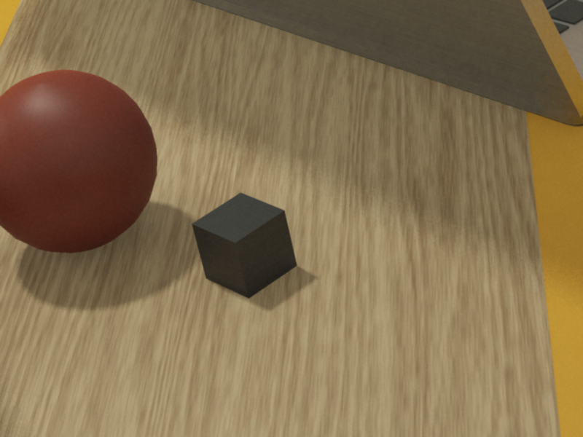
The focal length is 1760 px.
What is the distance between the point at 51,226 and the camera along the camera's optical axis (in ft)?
2.033

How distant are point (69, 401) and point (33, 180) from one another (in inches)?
3.29

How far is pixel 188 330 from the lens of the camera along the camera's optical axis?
23.45 inches

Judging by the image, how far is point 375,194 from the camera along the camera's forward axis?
0.647m

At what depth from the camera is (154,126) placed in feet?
2.381

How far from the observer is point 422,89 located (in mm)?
709

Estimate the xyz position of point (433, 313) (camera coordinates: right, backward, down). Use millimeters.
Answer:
(47, -577, 31)

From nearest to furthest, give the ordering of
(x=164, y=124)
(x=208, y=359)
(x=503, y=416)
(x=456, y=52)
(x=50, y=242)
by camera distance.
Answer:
(x=503, y=416) → (x=208, y=359) → (x=50, y=242) → (x=456, y=52) → (x=164, y=124)

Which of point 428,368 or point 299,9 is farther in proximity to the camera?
point 299,9

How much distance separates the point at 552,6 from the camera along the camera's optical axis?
28.42 inches

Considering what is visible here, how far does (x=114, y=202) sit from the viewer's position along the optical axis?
0.621m

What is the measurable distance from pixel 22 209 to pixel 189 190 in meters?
0.080

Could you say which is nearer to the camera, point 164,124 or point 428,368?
point 428,368

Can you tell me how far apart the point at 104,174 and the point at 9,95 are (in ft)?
0.155

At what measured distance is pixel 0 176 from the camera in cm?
61.6

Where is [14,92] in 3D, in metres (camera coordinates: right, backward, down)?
(-0.098, -0.626, -0.045)
